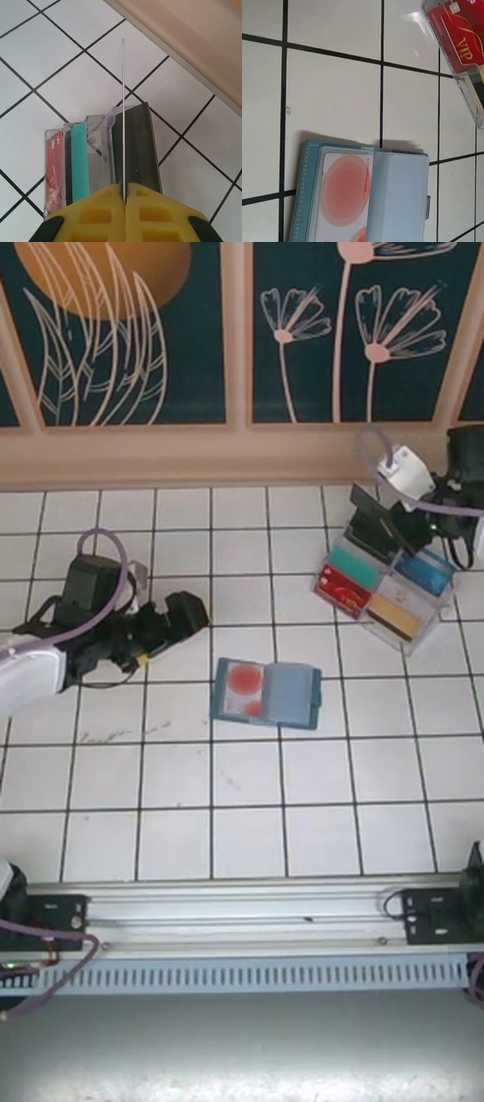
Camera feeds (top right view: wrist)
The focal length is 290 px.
Ignoring left-right and up-down, how far ahead of the fingers along the gripper's axis is the red card at (466, 31)? Roughly is fine. Use a full sentence.
=> Only counting the approach direction, the red card at (466, 31) is forward of the fingertip plane by 10 inches.
How far is it, along the gripper's heading, from the fingertips to the pink-white card at (341, 204)? Roughly is fine. Use a full sentence.
=> The pink-white card at (341, 204) lies ahead of the gripper tips, along the gripper axis, by 4 inches.
Please give the horizontal and the vertical move that line up the jaws with the red card at (466, 31). Roughly is fine. Use a full sentence.
=> The horizontal and vertical correction to target the red card at (466, 31) is 5 inches right and 0 inches up.
